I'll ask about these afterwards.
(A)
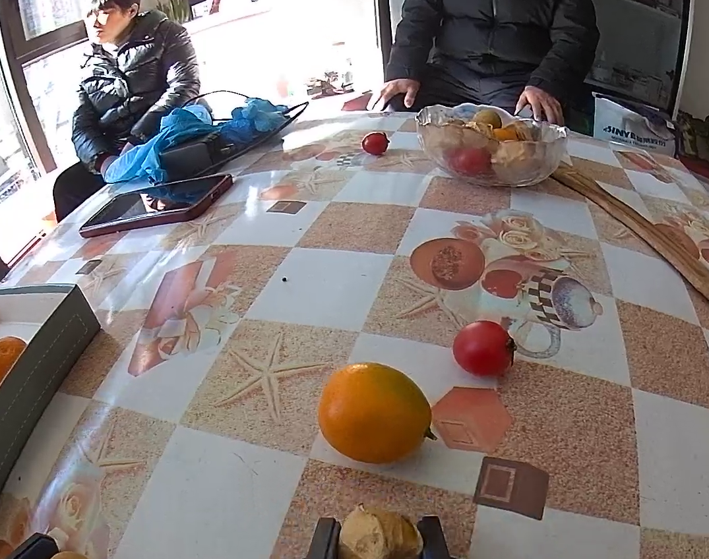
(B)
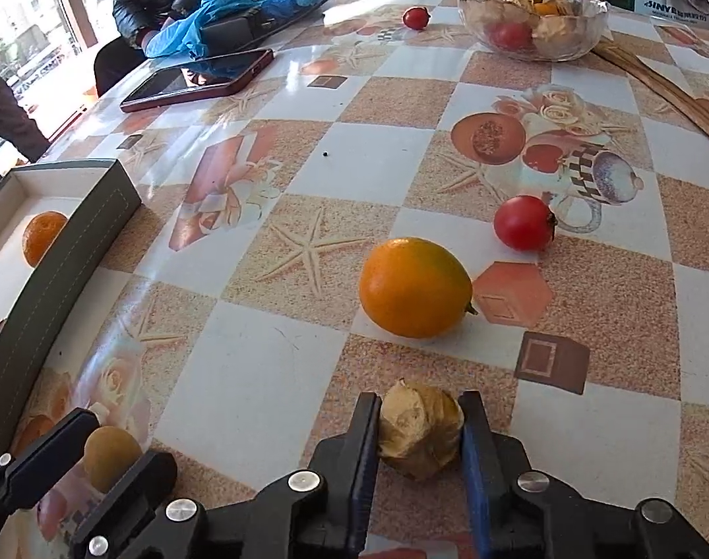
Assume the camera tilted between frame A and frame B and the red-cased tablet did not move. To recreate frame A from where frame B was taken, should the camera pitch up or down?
up
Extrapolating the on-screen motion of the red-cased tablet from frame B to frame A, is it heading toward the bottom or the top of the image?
the bottom
